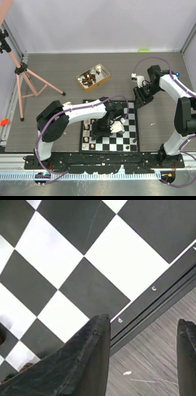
depth at the surface at column 95, row 332: 12.5 cm
less depth (the surface at column 135, row 330 vs the surface at column 158, row 391): the surface at column 135, row 330
the surface at column 104, row 203 distance from lens: 19.4 cm
